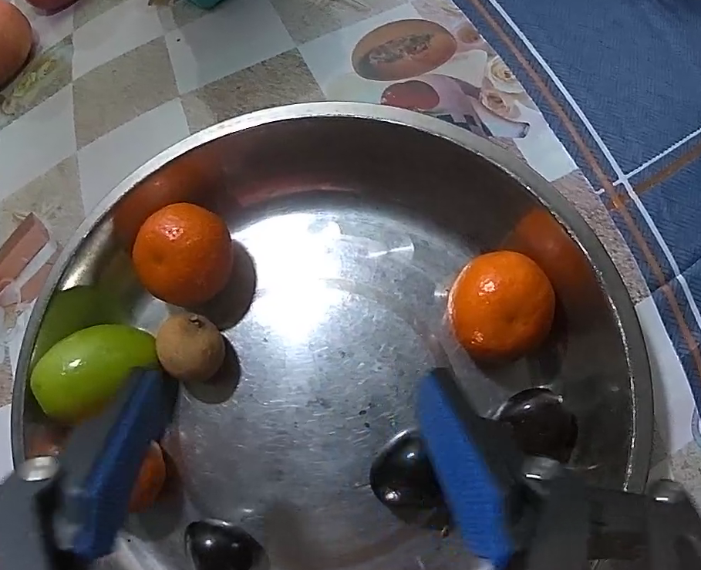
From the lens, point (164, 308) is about 7.6 inches away.
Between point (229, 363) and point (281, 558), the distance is 3.2 inches.
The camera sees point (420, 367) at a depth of 6.9 inches.
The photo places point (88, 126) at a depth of 9.1 inches.
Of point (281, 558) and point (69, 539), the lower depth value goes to point (69, 539).
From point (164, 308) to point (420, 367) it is 4.3 inches.
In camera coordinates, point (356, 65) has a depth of 8.5 inches.
